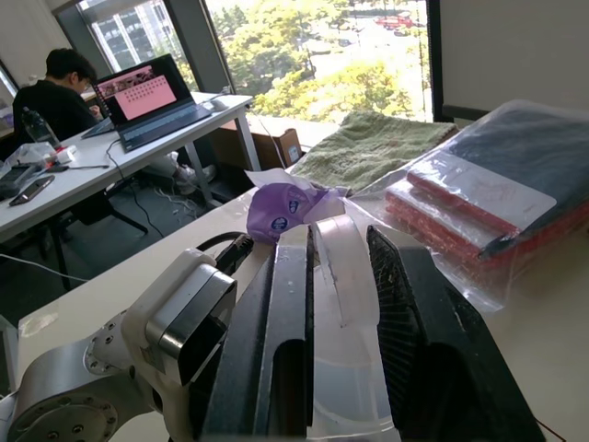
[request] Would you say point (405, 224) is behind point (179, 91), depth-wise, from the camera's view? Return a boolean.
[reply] false
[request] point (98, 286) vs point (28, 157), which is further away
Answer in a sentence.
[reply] When point (98, 286) and point (28, 157) are compared by camera distance, the farther is point (28, 157).
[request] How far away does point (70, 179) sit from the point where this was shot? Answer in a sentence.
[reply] Seen from the camera, point (70, 179) lies at a depth of 116.2 cm.
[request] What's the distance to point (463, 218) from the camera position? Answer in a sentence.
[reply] Point (463, 218) appears at a camera distance of 40.2 cm.
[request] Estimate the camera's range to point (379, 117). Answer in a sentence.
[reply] The camera depth at point (379, 117) is 73.7 cm.
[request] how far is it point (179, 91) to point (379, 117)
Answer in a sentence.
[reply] A string stretched from point (179, 91) to point (379, 117) would measure 98.4 cm.
